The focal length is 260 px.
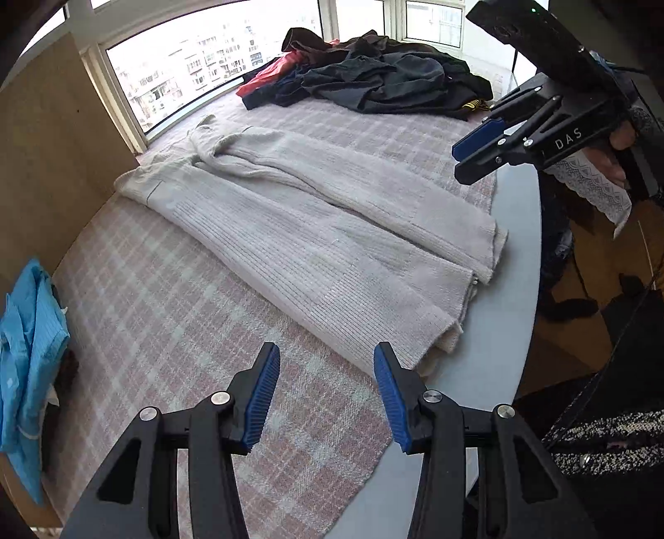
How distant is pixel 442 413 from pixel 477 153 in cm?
18.4

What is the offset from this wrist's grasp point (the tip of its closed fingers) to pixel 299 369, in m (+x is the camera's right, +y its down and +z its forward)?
(-0.021, 0.029, 0.044)

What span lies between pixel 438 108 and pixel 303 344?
17.06 inches

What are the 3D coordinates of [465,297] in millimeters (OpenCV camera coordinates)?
(105, 13, 177)

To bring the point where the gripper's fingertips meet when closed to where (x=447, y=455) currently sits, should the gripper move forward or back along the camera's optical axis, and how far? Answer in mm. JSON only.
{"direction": "back", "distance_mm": 83}

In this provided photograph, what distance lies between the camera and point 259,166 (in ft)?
0.87

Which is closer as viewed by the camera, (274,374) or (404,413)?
(404,413)

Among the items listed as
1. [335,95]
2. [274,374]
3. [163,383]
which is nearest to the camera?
[274,374]

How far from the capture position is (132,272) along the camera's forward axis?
23.1cm

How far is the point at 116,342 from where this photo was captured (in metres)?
0.19

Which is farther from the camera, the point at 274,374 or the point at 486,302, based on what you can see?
the point at 486,302

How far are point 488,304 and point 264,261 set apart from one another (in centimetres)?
18.8

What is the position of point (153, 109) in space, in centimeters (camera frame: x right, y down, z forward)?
(-43.0, -42.1, 40.8)

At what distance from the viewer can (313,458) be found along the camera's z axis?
141 millimetres

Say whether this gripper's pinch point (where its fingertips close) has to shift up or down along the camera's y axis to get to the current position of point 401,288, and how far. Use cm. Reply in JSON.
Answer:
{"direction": "up", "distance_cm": 2.9}

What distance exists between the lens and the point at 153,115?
41.7 centimetres

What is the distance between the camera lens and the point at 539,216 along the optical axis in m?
0.22

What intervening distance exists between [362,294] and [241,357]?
0.10 metres

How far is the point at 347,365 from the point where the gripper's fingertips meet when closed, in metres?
0.05

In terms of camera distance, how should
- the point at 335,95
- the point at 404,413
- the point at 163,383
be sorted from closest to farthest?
the point at 404,413, the point at 163,383, the point at 335,95

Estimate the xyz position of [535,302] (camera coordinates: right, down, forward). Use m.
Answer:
(0.190, 0.020, 0.176)

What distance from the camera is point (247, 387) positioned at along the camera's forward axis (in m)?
0.08

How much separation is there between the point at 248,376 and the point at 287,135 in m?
0.30

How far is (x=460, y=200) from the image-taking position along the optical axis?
0.708ft

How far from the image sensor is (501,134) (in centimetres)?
14.3

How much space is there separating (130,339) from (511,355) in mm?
344
